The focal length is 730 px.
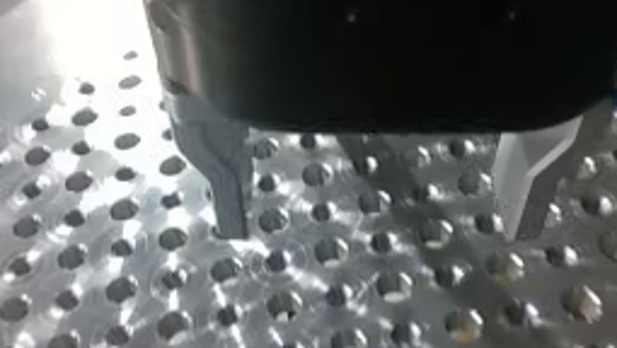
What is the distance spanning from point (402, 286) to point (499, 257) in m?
0.026

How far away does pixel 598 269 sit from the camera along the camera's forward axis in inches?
7.12

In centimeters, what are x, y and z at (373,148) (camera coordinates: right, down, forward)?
(1.9, -0.7, 21.7)

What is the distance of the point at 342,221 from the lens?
20.2 cm

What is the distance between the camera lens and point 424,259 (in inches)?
7.47

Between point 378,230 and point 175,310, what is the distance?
0.058m

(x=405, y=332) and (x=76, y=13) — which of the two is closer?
(x=405, y=332)

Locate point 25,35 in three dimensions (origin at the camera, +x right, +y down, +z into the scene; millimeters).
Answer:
(-105, -51, 277)

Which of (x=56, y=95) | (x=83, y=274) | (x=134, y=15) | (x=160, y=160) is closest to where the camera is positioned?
(x=83, y=274)

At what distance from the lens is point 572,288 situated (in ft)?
0.586

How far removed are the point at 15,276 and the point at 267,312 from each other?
73 millimetres

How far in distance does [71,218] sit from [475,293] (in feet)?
0.383

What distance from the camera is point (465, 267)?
0.613ft

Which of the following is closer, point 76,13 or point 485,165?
point 485,165

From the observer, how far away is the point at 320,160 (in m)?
0.217

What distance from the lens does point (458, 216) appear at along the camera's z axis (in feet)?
0.646

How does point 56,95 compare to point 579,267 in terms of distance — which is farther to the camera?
point 56,95

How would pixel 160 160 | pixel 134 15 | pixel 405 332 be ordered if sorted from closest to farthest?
pixel 405 332, pixel 160 160, pixel 134 15

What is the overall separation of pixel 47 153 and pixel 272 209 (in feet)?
0.257

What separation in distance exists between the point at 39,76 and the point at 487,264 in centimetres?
16.8

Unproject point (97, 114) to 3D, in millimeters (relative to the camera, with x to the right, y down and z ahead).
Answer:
(-69, -19, 243)

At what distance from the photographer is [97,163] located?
0.749 ft

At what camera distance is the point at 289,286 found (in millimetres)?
190
